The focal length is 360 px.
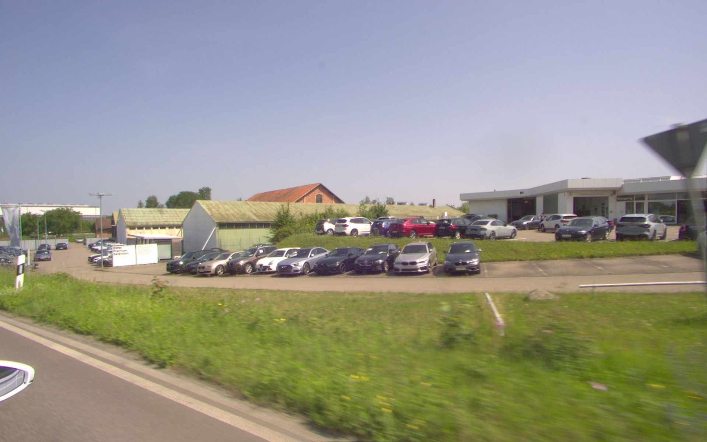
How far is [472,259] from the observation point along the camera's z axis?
17.3 m

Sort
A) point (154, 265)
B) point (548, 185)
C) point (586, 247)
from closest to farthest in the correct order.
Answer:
point (586, 247)
point (154, 265)
point (548, 185)

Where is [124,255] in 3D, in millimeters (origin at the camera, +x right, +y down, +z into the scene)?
(-24019, 2741, 37857)

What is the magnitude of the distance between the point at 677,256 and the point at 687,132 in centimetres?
2053

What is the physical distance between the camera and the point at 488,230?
2438 cm

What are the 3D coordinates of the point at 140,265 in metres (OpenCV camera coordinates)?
(-22.46, 3.78, 37.95)

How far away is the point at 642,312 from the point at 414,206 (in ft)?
233

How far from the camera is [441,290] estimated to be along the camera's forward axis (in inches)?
540

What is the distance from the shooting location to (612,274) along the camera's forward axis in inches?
599

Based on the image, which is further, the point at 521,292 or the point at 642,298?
the point at 521,292

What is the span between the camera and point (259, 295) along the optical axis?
14117mm

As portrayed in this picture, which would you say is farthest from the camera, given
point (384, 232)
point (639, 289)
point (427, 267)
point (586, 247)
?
point (384, 232)

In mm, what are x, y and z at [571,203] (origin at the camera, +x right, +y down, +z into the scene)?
(26178, -2769, 43525)

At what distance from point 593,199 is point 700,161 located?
5273cm

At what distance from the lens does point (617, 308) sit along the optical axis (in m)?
9.18

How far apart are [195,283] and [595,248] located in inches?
902

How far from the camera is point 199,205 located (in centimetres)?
5147

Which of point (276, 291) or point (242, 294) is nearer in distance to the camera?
point (242, 294)

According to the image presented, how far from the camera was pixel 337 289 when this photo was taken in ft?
50.7

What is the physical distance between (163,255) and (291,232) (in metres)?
19.7

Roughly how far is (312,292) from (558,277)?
1053 centimetres

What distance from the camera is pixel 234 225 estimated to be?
1839 inches
